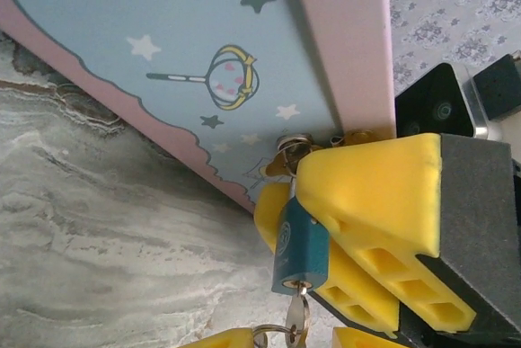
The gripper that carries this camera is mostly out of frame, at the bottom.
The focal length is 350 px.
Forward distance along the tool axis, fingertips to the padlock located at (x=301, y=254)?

About 1.1 centimeters

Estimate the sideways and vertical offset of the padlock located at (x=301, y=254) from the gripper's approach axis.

0.3 centimeters to the right and 2.1 centimeters up

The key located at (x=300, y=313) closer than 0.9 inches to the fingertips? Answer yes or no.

Yes

